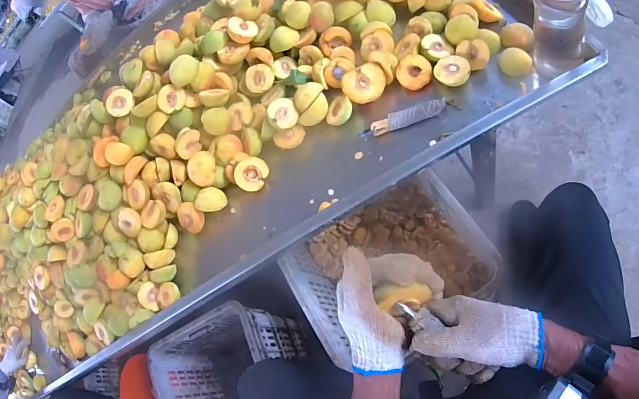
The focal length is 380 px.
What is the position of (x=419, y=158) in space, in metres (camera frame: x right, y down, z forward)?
(0.146, -0.061, 0.550)

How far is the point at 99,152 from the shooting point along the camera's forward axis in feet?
2.361

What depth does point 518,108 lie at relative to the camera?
1.706 feet

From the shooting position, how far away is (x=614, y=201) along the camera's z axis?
807 millimetres

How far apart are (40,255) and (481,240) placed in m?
1.057

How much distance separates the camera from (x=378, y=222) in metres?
0.968

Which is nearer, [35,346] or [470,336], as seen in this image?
[470,336]

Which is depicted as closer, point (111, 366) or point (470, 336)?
point (470, 336)

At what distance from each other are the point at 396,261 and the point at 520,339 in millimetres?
150

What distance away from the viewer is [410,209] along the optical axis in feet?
3.065

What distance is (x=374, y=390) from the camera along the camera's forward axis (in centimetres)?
37.0

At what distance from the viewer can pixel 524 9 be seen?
62.9 cm

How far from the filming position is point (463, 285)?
783mm

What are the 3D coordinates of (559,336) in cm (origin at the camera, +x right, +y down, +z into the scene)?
(23.6, 13.3, 30.6)

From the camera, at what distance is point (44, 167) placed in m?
0.762

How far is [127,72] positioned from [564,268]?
0.875 meters

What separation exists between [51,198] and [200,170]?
1.421 ft

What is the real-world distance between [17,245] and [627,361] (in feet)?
4.494

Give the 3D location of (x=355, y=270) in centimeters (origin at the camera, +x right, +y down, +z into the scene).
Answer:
(3.6, 7.1, 37.8)

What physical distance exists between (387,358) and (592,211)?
1.048 ft
